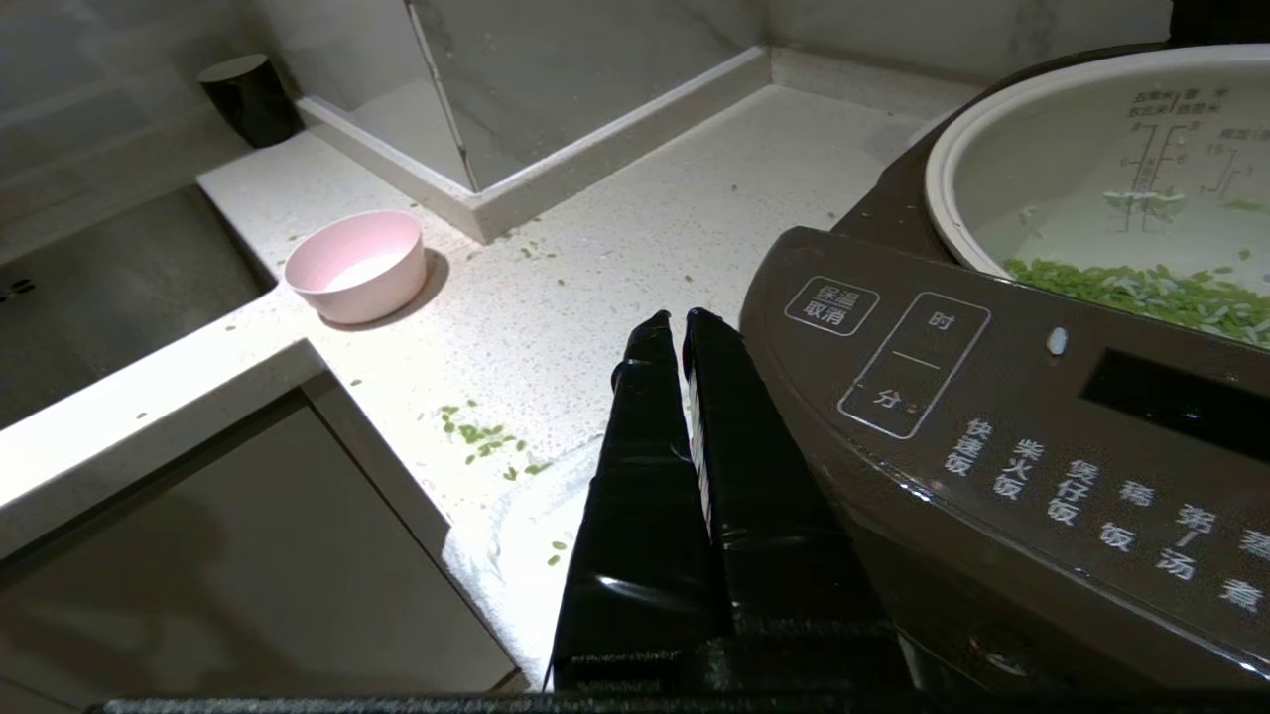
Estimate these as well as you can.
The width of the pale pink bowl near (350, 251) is 11.8cm.
